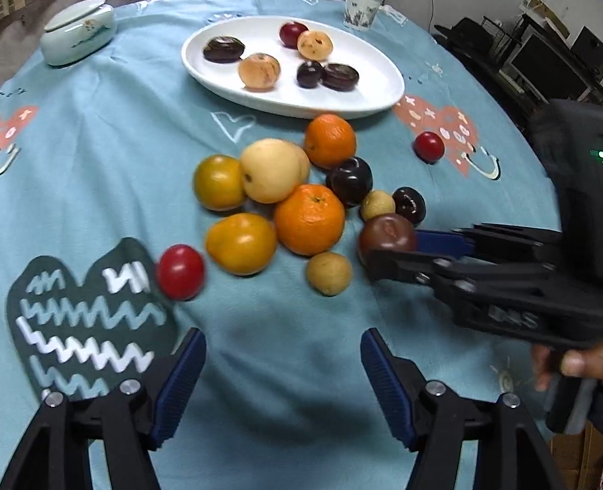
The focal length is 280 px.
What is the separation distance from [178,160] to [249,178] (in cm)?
8.3

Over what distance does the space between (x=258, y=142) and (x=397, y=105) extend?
23.3 cm

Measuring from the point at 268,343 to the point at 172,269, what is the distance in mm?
71

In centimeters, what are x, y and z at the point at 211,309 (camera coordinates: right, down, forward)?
(-5.4, 3.8, 15.9)

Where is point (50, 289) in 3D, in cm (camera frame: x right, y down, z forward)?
(-17.5, 2.9, 13.5)

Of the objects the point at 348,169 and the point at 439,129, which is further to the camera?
the point at 439,129

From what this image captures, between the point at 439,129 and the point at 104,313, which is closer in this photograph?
the point at 104,313

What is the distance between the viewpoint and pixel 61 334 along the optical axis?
12.7 cm

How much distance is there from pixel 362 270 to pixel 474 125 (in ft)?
1.061

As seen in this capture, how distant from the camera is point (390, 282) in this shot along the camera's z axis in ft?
0.638

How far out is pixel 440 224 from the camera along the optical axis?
0.232 m

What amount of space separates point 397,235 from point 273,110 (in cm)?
14.5

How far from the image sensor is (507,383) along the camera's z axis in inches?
6.75

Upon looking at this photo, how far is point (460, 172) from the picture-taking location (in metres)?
0.276

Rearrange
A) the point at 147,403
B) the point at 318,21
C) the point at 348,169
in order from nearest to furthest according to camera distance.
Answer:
the point at 147,403 < the point at 348,169 < the point at 318,21

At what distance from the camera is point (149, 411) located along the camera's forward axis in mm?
61

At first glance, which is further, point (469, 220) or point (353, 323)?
point (469, 220)

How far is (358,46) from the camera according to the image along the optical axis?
318mm

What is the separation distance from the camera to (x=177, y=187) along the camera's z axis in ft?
0.627

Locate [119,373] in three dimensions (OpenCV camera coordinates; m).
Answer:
(-0.108, 0.076, 0.129)

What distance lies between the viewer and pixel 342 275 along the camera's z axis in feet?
0.553

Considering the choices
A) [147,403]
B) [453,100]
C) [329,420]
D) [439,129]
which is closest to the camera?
[147,403]

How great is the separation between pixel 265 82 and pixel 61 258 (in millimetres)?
232
